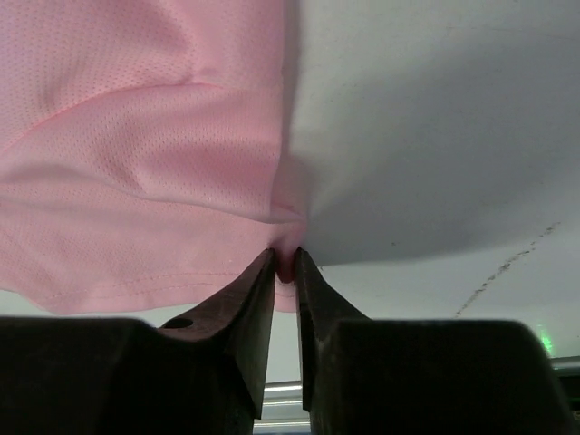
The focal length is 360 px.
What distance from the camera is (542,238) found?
0.128 metres

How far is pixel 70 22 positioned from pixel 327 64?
0.236ft

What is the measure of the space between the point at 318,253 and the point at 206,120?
0.069 m

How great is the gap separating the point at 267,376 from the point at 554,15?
21.3 centimetres

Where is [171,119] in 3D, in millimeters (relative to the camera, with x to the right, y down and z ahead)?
(-39, -30, 111)

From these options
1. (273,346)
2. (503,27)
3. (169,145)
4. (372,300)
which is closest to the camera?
(503,27)

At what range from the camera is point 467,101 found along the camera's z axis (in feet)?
0.338

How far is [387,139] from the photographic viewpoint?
4.47 inches

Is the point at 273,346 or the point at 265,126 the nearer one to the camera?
the point at 265,126

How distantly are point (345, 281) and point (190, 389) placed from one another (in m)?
0.111

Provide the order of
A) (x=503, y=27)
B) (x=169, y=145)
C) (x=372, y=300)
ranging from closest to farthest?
(x=503, y=27) < (x=169, y=145) < (x=372, y=300)

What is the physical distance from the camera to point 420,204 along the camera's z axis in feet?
0.416

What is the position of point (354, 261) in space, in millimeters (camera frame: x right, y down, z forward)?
(24, 19, 148)

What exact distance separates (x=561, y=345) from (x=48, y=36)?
22.9cm

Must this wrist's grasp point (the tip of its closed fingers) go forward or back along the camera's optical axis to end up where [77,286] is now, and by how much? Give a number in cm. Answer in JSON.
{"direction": "forward", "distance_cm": 2.3}

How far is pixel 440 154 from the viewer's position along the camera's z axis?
0.374 feet

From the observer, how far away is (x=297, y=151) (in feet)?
0.397

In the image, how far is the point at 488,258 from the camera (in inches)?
5.40

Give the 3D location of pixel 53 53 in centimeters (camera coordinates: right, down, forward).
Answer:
(-7.0, -4.7, 10.1)

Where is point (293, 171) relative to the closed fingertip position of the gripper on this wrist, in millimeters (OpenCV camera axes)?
(4, -34, -23)

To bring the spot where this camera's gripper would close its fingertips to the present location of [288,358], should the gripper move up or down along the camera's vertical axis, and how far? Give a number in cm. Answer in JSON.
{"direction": "down", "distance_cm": 6.2}

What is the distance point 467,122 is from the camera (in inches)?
4.20

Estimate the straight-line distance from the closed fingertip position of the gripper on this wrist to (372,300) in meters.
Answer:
0.046

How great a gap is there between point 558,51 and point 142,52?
4.43 inches

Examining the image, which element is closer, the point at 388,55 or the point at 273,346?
the point at 388,55

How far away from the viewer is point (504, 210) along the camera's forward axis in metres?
0.123

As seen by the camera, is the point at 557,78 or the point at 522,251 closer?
the point at 557,78
